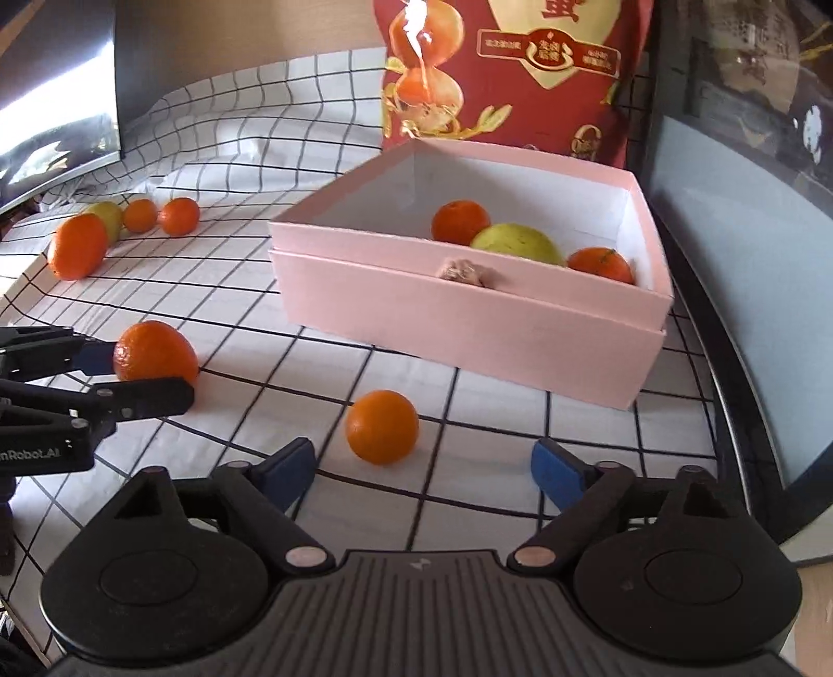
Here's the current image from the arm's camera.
**Would a robot be mistaken if it reported that the green fruit at pixel [107, 219] appears right of the small orange at pixel [383, 426] in the camera image? Answer in JSON.**
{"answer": "yes"}

**If this photo were rotated a quarter turn counterclockwise, would the green fruit at pixel [107, 219] end up above or below the small orange at pixel [383, 426]? Answer in JSON.**
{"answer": "below"}

**If you set aside whichever of the green fruit at pixel [107, 219] and the yellow-green fruit at pixel [516, 243] is farther from the camera, is the green fruit at pixel [107, 219] what remains? Answer in JSON.**
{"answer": "no"}

